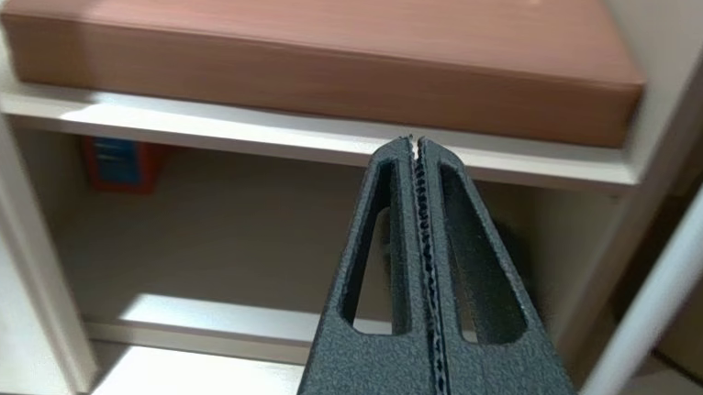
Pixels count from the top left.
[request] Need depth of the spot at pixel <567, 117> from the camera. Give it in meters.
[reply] The camera is 0.633 meters from the spot at pixel <567, 117>.
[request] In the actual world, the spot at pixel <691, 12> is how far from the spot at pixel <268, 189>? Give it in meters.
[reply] Best guess: 0.718 meters.
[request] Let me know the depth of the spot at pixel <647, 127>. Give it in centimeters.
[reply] The camera is 60.2 centimeters from the spot at pixel <647, 127>.
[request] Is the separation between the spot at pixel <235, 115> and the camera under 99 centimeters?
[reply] Yes
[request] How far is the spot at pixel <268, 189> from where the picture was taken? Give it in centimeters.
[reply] Around 106.6 centimeters.
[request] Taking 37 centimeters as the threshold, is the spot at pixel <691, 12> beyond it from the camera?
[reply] Yes
